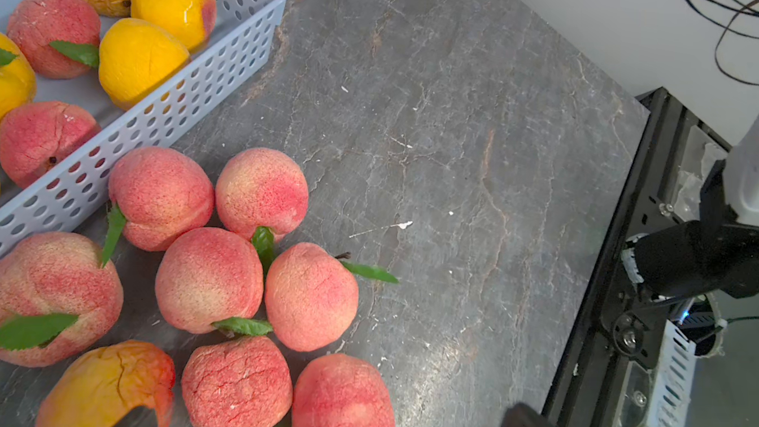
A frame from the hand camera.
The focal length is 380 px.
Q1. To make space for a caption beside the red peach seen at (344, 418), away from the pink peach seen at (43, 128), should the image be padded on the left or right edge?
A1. Right

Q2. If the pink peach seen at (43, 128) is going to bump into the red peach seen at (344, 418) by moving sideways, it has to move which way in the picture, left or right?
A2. Right

